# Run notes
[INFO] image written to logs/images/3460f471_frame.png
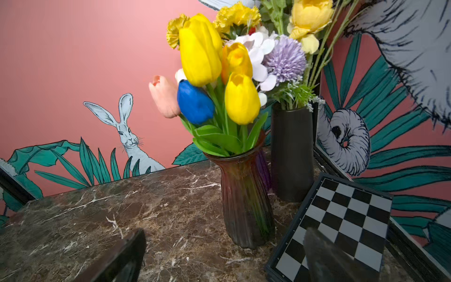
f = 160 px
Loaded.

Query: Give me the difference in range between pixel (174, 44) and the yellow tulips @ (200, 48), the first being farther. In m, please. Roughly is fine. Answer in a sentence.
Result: That's about 0.24 m.
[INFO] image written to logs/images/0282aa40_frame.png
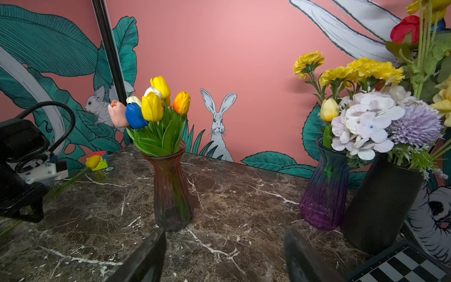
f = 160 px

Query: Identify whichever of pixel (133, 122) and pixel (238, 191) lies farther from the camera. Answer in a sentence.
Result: Pixel (238, 191) sits farther back.
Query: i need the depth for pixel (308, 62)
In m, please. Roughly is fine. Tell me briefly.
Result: Somewhere near 0.43 m.
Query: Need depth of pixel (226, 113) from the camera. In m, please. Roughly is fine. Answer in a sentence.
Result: Pixel (226, 113) sits about 0.69 m away.
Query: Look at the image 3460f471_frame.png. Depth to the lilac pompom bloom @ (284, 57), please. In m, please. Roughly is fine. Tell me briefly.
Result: Approximately 0.20 m.
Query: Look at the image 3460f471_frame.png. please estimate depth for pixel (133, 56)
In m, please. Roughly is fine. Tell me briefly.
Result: Close to 0.48 m.
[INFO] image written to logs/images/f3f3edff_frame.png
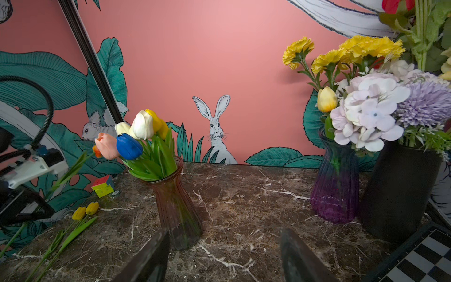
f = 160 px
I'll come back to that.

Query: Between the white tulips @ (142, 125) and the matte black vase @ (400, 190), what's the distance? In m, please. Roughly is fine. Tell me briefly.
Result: Roughly 0.50 m.
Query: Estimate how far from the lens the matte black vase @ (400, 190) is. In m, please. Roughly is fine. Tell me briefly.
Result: Estimated at 0.30 m.
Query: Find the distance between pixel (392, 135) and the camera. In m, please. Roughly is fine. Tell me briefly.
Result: Somewhere near 0.21 m.
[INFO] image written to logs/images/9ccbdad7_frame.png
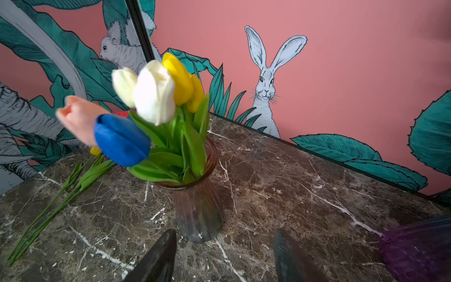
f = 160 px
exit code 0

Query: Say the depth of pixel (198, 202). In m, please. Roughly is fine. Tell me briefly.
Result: 0.26 m, roughly.
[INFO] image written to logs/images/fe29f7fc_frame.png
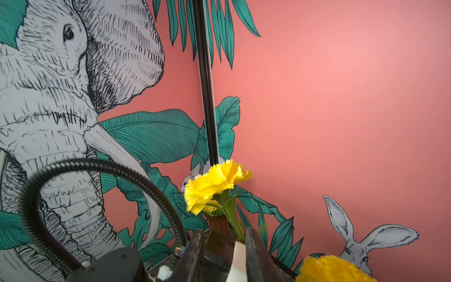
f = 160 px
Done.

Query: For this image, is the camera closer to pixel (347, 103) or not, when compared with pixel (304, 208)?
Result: Yes
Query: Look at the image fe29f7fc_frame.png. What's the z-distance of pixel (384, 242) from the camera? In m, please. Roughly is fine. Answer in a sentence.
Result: Pixel (384, 242) sits about 0.35 m away.
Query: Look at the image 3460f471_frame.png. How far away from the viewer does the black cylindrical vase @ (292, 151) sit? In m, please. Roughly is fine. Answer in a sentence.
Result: That's 0.32 m.
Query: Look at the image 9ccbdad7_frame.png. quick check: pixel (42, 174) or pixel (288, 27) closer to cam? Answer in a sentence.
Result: Pixel (288, 27) is the nearer one.
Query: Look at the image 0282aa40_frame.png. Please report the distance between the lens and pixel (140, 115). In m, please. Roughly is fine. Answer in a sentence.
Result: Its depth is about 0.27 m.
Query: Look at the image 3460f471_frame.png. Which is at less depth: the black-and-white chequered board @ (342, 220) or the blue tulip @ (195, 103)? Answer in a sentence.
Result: The blue tulip is closer to the camera.
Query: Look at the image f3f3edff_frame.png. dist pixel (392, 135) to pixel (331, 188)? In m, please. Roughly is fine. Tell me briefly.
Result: Estimated: 0.21 m.
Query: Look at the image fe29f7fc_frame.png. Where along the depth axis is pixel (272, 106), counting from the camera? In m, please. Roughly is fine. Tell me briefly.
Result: 0.48 m, roughly.
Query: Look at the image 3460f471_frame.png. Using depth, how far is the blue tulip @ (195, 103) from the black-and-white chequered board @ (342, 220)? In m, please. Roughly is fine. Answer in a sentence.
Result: I get 0.32 m.
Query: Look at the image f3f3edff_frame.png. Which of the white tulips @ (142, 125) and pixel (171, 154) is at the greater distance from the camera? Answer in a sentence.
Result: Pixel (171, 154), it's more distant.
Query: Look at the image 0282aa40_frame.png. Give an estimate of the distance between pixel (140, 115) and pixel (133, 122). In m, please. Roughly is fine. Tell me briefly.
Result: 0.02 m
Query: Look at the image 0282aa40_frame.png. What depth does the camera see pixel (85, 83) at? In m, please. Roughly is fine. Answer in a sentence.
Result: I'd say 0.68 m.
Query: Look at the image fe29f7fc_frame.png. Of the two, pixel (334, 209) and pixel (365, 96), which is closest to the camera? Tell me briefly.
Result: Pixel (365, 96), it seems.
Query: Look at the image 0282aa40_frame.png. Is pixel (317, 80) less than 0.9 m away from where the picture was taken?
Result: Yes
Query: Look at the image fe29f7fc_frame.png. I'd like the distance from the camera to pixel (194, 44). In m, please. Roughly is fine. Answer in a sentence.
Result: The camera is 0.62 m from pixel (194, 44).
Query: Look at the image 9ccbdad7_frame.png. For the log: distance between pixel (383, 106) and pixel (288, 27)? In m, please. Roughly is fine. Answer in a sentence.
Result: I'd say 0.28 m.
